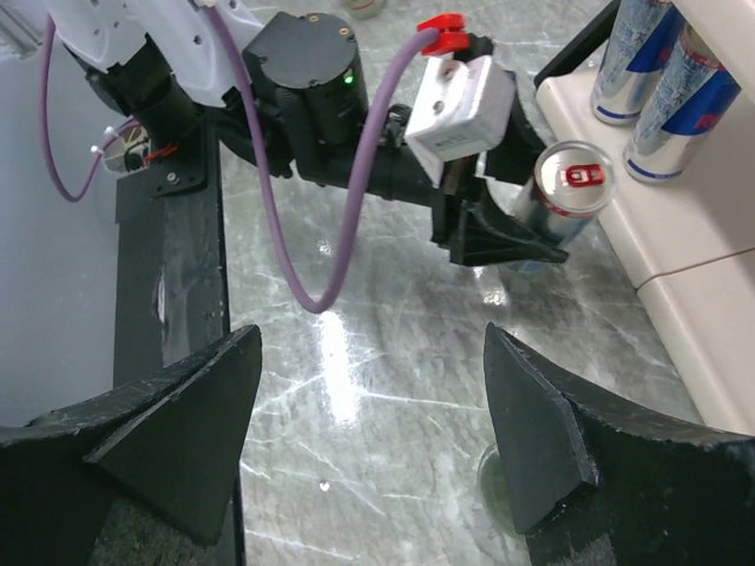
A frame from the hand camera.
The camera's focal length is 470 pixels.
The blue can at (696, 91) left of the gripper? no
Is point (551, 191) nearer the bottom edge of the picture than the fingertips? no
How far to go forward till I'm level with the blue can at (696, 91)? approx. 21.7cm
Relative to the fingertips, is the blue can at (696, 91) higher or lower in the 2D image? higher
